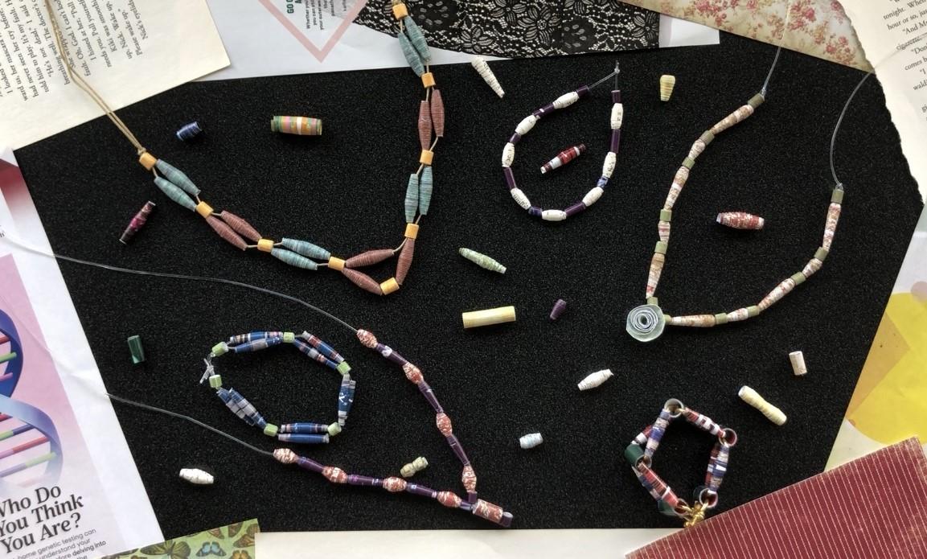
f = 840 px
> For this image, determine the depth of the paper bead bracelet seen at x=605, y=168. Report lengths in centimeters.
I'd estimate 40.9 cm.
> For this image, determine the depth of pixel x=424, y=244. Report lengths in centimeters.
I'd estimate 41.3 cm.
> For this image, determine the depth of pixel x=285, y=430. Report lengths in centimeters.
I'd estimate 41.0 cm.
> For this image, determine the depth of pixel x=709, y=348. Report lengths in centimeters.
I'd estimate 41.0 cm.
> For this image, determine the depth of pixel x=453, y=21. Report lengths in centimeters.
I'd estimate 41.1 cm.
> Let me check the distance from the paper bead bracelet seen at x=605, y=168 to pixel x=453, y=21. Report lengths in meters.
The distance is about 0.104 m.
